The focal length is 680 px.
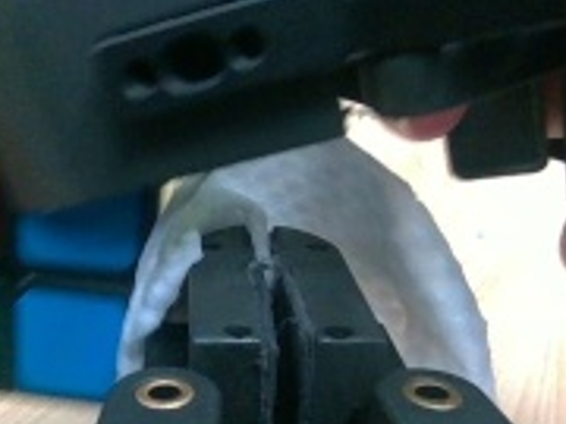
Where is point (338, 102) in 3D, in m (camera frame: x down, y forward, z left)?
(-0.010, 0.064, -0.005)

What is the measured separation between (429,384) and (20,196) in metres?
0.050

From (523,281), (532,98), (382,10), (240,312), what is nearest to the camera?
(382,10)

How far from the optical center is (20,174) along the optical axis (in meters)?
0.067

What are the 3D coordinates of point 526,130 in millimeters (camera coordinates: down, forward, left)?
(-13, 122, -40)

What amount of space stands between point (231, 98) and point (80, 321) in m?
0.033

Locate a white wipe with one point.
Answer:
[385,255]

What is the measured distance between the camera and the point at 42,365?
0.079 m

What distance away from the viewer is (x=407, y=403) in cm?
7.4

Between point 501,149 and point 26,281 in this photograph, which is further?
point 501,149

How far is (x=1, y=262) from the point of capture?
75mm

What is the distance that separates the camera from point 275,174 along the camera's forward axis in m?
0.107

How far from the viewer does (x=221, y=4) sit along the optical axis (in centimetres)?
6.1

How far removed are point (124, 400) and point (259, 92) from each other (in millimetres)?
36

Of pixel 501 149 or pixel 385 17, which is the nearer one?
pixel 385 17

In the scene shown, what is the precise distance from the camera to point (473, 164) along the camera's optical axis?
134 millimetres

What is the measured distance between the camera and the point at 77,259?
75 millimetres

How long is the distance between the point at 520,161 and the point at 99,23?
0.090 metres
